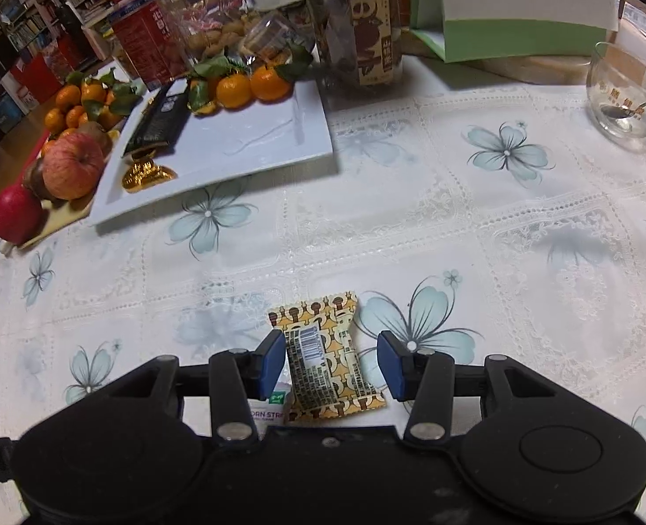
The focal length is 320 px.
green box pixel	(514, 29)
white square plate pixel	(254, 143)
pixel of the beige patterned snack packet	(331, 356)
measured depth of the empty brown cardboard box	Not found.
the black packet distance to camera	31.1 cm.
